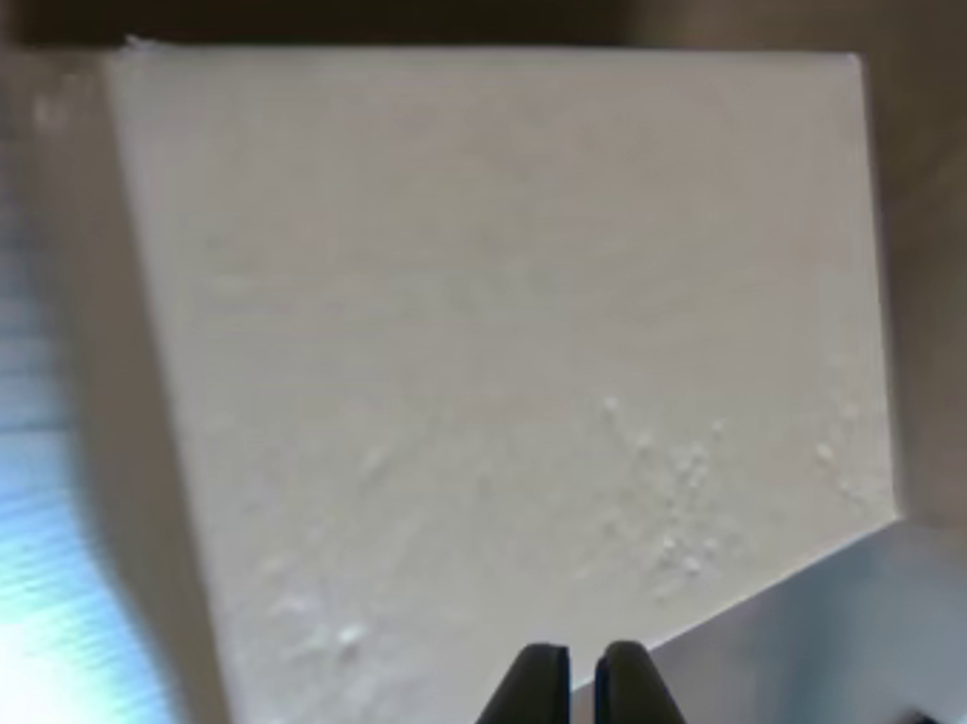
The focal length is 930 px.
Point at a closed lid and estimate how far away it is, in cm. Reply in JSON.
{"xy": [490, 390], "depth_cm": 19.9}
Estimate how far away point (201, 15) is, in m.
0.24
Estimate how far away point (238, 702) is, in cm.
16.1
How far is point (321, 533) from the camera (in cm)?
17.4
